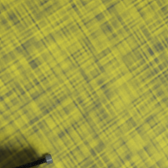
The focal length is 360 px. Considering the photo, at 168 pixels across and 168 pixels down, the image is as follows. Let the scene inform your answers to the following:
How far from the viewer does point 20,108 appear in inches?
6.91

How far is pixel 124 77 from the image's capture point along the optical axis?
18.5cm

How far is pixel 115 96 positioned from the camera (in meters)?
0.18

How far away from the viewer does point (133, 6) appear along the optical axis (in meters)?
0.19

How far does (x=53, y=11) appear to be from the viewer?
0.18 meters

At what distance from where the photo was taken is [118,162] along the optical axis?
7.17 inches

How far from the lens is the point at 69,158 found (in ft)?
0.58
